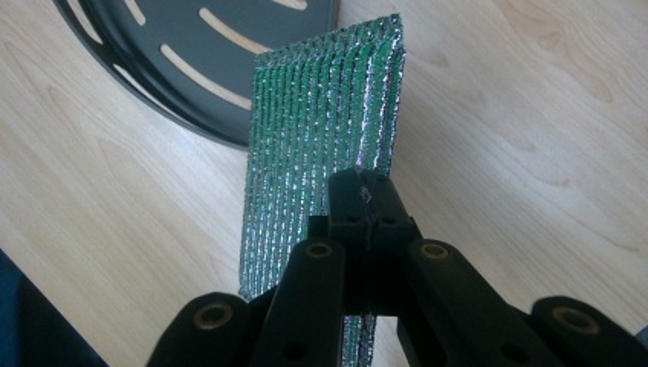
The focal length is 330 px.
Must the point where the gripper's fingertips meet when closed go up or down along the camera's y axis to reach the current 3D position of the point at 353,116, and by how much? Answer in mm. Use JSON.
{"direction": "up", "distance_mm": 30}

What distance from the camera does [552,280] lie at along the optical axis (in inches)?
9.15

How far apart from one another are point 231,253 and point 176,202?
58 millimetres

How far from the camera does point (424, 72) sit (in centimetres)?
23.3

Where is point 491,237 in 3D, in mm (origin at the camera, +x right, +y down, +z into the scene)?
(119, 39, 235)

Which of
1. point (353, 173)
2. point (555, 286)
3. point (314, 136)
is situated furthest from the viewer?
point (555, 286)

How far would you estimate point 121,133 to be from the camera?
25.7cm

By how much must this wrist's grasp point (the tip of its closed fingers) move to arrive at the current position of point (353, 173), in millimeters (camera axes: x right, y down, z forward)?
(2, -10, 4)

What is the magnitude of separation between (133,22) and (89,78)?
0.186 feet

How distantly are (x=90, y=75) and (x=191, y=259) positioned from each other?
0.536ft

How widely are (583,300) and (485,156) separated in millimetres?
122

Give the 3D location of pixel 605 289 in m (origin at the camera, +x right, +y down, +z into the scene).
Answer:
(0.197, 0.074, 0.229)

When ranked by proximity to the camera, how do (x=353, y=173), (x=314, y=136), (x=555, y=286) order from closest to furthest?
(x=353, y=173), (x=314, y=136), (x=555, y=286)

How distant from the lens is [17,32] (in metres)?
0.26

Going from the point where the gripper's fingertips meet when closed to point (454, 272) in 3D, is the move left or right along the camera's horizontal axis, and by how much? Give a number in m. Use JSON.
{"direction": "right", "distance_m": 0.017}

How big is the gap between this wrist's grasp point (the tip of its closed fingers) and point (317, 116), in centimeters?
4.1

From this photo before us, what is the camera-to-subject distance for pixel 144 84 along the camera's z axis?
0.25m

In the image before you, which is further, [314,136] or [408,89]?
[408,89]

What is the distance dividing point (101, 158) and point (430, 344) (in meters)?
0.28

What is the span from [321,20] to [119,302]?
0.27 metres

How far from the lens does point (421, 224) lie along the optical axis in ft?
0.78

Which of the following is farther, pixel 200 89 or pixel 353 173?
pixel 200 89

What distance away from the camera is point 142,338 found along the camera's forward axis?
0.26 metres

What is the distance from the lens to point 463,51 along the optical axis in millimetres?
230

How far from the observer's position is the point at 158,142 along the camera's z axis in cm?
25.5

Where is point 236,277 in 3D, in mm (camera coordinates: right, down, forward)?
(-67, 72, 254)

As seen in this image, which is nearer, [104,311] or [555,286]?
[555,286]
